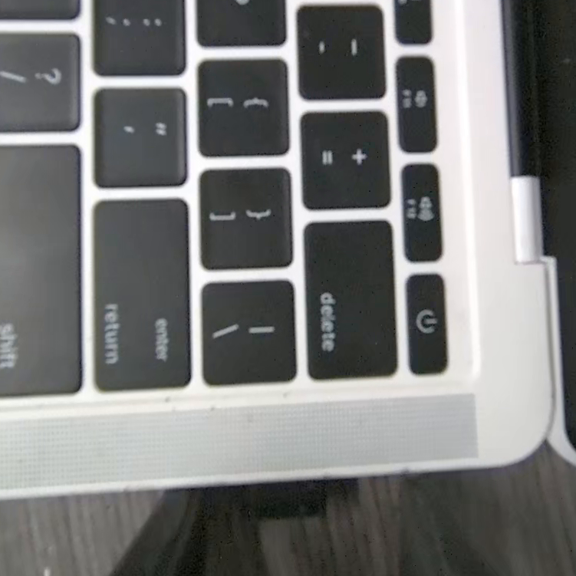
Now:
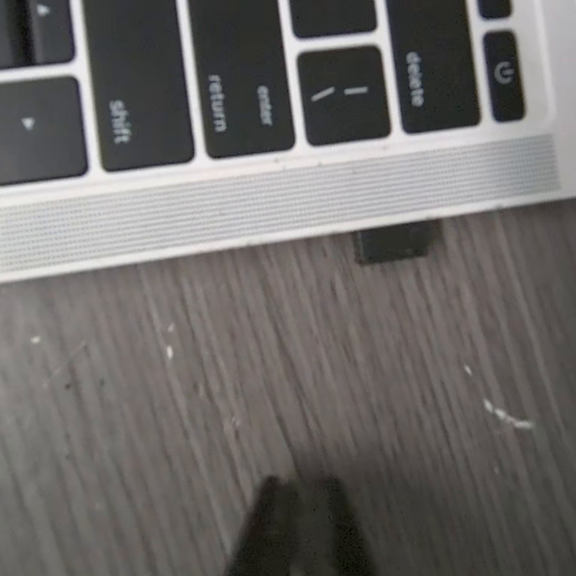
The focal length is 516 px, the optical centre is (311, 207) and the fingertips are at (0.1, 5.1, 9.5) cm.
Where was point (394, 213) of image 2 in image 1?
[290, 468]
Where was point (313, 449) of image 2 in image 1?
out of view
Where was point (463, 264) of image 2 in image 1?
[373, 506]
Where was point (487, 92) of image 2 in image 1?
[406, 340]
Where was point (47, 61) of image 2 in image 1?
out of view
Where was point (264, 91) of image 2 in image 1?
[163, 324]
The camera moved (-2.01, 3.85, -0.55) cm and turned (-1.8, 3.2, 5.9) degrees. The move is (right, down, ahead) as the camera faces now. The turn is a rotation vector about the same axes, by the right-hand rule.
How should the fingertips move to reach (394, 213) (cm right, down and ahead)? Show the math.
Match in image 1: (290, 468)
Lens distortion: small
With the camera's turn undone = (290, 468) rotated by (1.8, -3.2, -5.9) degrees = (287, 451)
Shift in y = 451 - 213 = 238 px
Pixels from centre = 451 - 207 = 244 px
Depth = (focal length × move down - pixels from centre × move ahead) / shift = (516 × 3.85 - 244 × (-0.55)) / 238 = (1986.6 - (-134.2)) / 238 = 2120.8 / 238 = 8.9 cm
Right of the camera = (x - centre x) × depth / focal length = (394 - 311) × 8.9 / 516 = 1.4 cm
Down from the camera = (y - centre y) × depth / focal length = (213 - 207) × 8.9 / 516 = 0.1 cm
Offset = (right, down, depth) - fingertips = (1.4, 0.1, 8.9) - (0.1, 5.1, 9.5) = (1.3, -5.0, -0.6) cm
If I closed now, would that point be between the fingertips? no
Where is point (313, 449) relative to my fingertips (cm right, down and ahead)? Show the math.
Match in image 1: out of view, so can't triangulate
Depth by eye ≈ 10.2 cm
Right of the camera ≈ 0.0 cm
Down from the camera ≈ 4.5 cm
Offset = (right, down, depth) - fingertips = (0.0, 4.5, 10.2) - (0.1, 5.1, 9.5) = (-0.1, -0.6, 0.7) cm
If I closed now, would that point be between the fingertips? maybe
